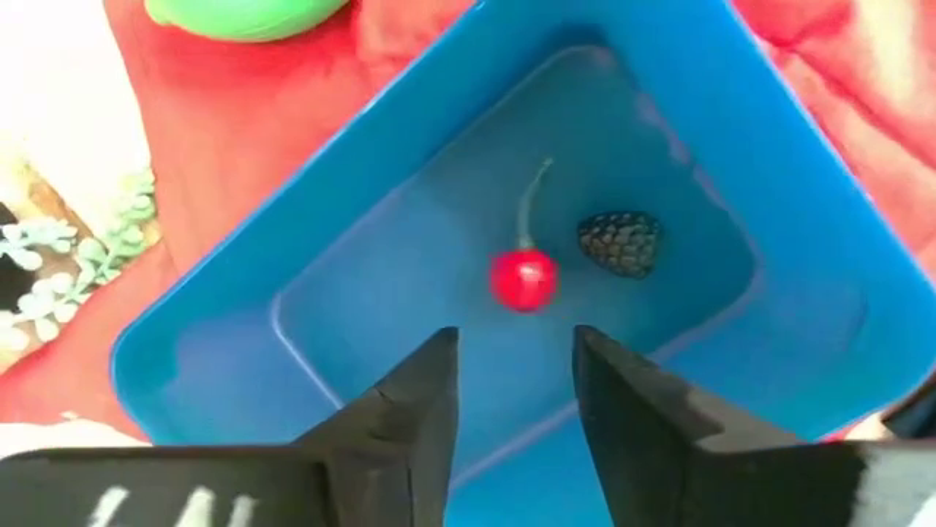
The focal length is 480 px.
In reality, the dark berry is 27 mm wide.
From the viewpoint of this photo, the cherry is 161 mm away.
